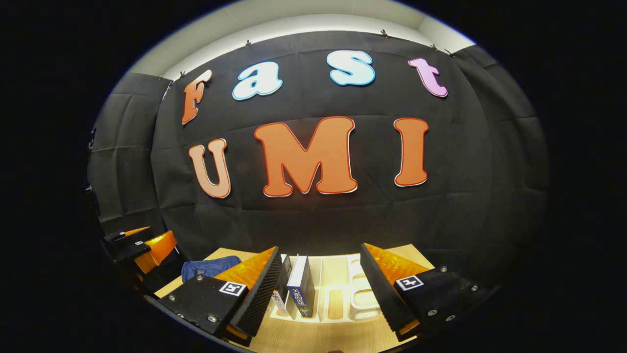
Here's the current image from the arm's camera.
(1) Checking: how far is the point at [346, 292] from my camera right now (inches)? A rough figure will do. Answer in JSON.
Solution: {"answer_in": 16}
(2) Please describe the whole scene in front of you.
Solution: I'm looking through a round fisheye lens at a light wooden table with a dark blue fabric item, some upright book-like objects and a pale tray-like item on it. My black and orange gripper fingers reach in from the bottom, each with a small square marker. Black cloth hangs behind the table, and the light comes from above.
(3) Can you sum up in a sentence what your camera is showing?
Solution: A fisheye view shows my two gripper fingers over a light wooden table, with big colourful letters on a black curtain behind it.
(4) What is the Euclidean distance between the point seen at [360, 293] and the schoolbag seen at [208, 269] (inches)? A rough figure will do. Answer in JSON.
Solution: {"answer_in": 22}
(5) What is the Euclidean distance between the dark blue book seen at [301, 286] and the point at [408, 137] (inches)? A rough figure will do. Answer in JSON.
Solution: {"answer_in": 26}
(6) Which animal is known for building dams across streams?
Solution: Beavers are known for building dams across streams.
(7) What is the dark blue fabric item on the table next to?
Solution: The left gripper finger
